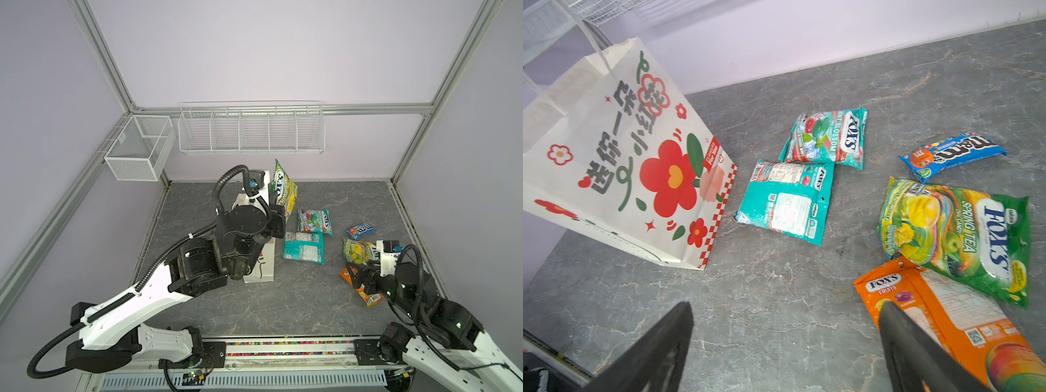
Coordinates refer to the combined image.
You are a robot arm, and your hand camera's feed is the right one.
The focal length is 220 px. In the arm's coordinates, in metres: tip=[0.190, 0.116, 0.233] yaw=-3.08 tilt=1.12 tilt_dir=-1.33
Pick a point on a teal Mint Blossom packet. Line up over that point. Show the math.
Teal Mint Blossom packet: at (828, 138)
Where the gripper would land: (848, 341)
Error right in the image ~ 0.019 m (as if seen from straight overhead; perspective puts the point's pixel left of the landing spot)
Error up in the image ~ 0.283 m
Image right, in the arm's axes = (cos(yaw), sin(yaw)) = (cos(-3.08), sin(-3.08)) = (-0.998, -0.062)
Image up, in the arm's axes = (-sin(yaw), cos(yaw)) = (0.062, -0.998)
Move = error right * image right + error up * image up = 0.019 * (-0.998, -0.062) + 0.283 * (0.062, -0.998) = (-0.001, -0.284) m
Target = tip + move = (0.190, 0.116) + (-0.001, -0.284) = (0.189, -0.168) m
Length of the move = sqrt((-0.001)**2 + (-0.284)**2) = 0.284 m
Lined up before moving (within 0.02 m)? 0.284 >= 0.02, so no
